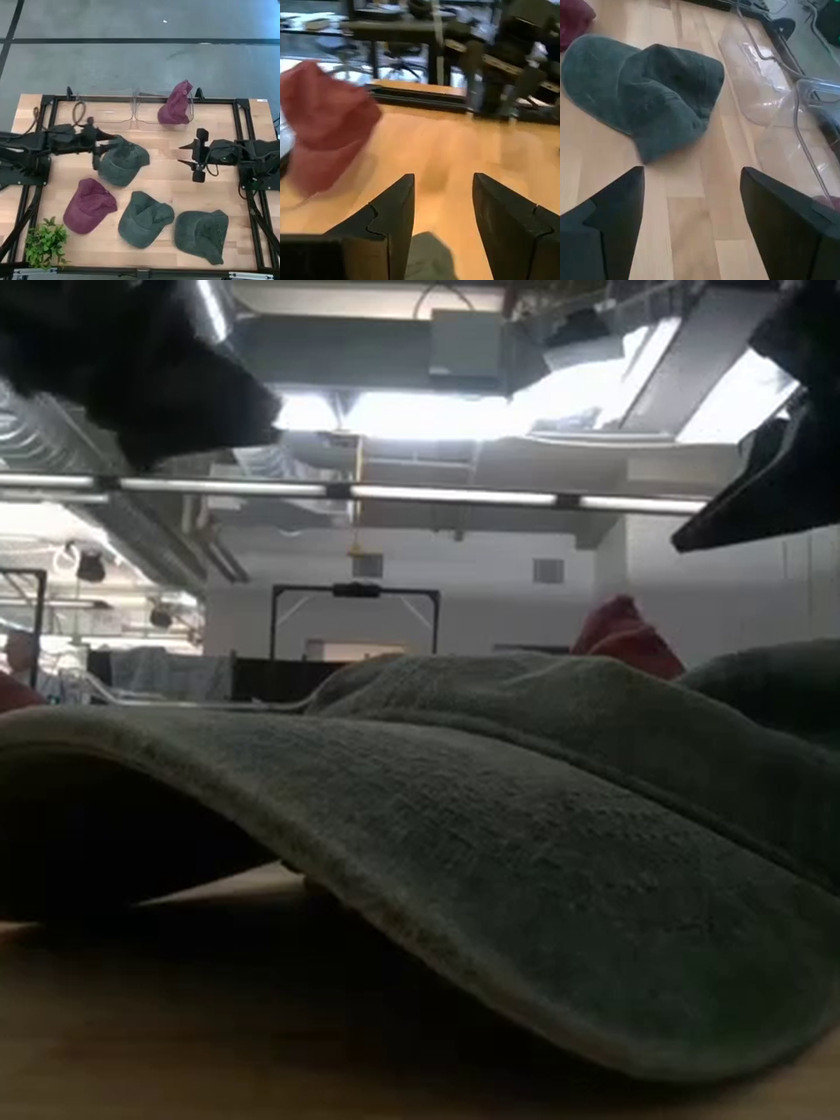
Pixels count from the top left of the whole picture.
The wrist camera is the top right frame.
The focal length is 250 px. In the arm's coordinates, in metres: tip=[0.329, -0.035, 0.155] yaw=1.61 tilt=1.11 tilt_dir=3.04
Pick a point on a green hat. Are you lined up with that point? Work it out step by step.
Green hat: at (644, 84)
Spot straight below the gripper: (630, 278)
Gap right in the picture: about -0.015 m (measured in the arm's xy plane; from this camera angle, the point appears right of the landing spot)
Gap up in the picture: about 0.197 m
Picture right, in the arm's axes = (cos(yaw), sin(yaw)) = (cos(1.61), sin(1.61)) = (-0.039, 0.999)
Picture up, in the arm's axes = (-sin(yaw), cos(yaw)) = (-0.999, -0.039)
Move = gap right * picture right + gap up * picture up = -0.015 * (-0.039, 0.999) + 0.197 * (-0.999, -0.039) = (-0.196, -0.023) m
Goal = tip + move = (0.329, -0.035) + (-0.196, -0.023) = (0.133, -0.058) m
Length of the move = sqrt((-0.196)^2 + (-0.023)^2) = 0.197 m
Lined up (within 0.02 m)? 0.197 >= 0.02, so no
